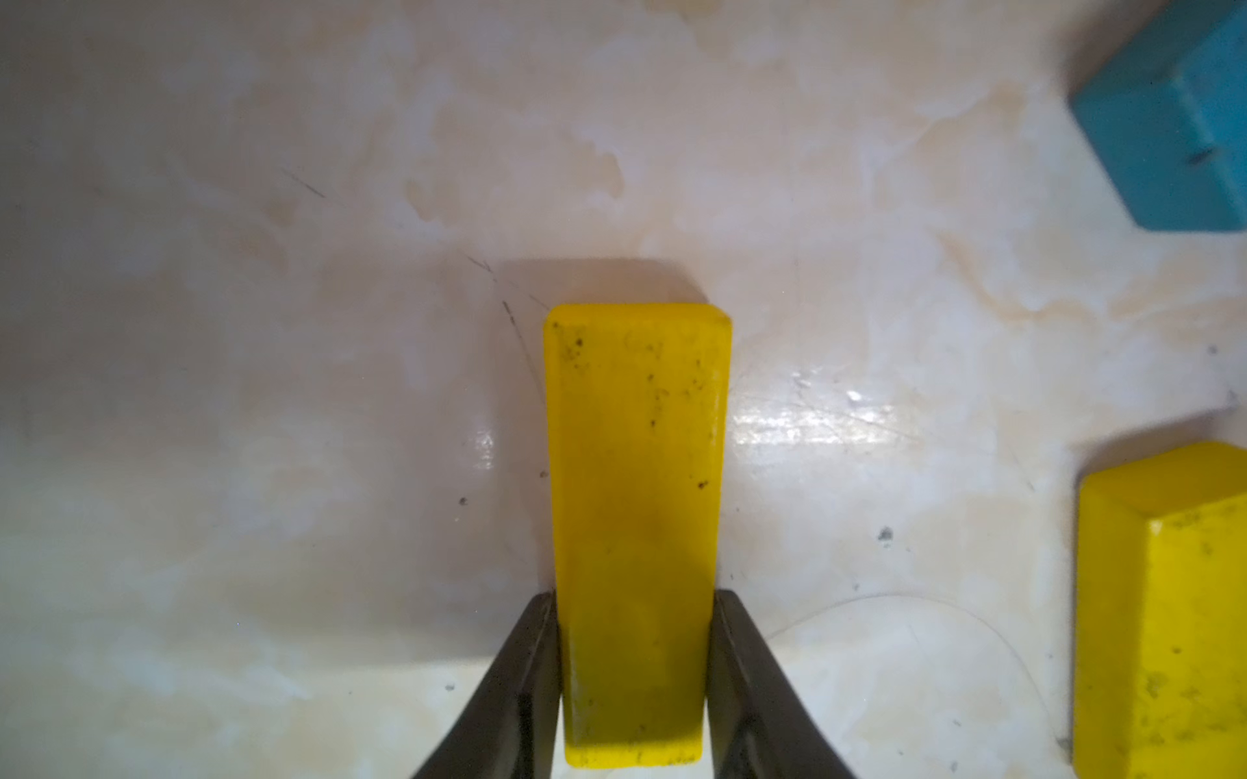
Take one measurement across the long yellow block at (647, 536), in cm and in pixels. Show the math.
Physical span ≈ 2.9 cm
Edges: (554, 536), (716, 536)
Span in pixels = 716 − 554 = 162 px
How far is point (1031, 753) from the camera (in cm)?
11.9
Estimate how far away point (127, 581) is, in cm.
9.1
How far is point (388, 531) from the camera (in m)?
0.09
